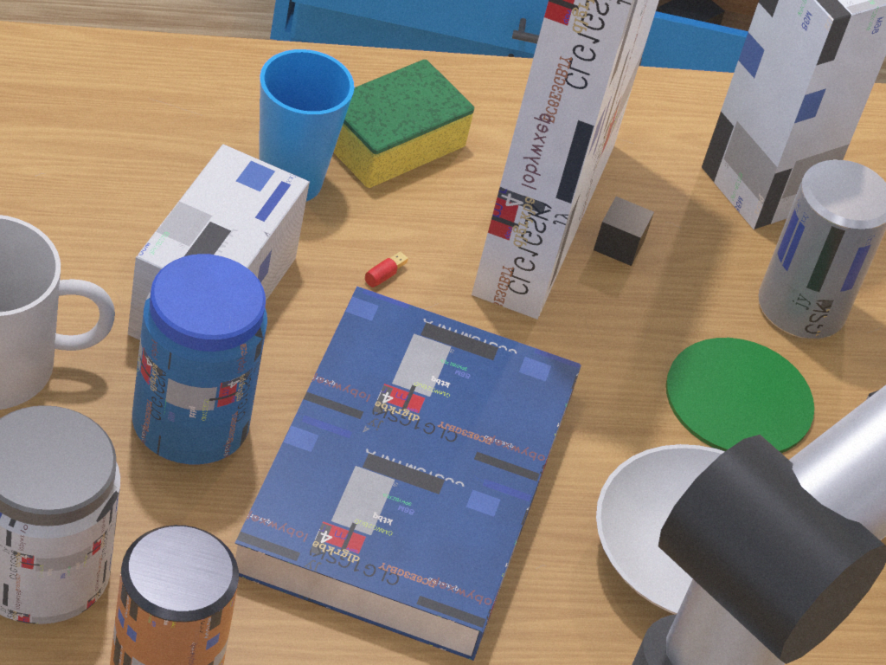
Checking: how far is the plug at 385,269 from my camera right now?
1.68 metres
distance camera the mug at 38,319
1.51 metres
how far between pixel 292,502 and the plug at 385,269
0.24 metres
How far away does the sponge at 402,123 sit from the point where this was shot?
1.73 metres
Camera distance of the can at 825,249?
1.65 metres
When you look at this photo, can you tell me which of the two, pixel 523,50 or pixel 292,502, is positioned farther away from the camera that took it?
Pixel 523,50
At what distance from the camera does pixel 247,337 appear?
1.47 metres
Guess how far pixel 416,371 is from the lens.
1.59 metres
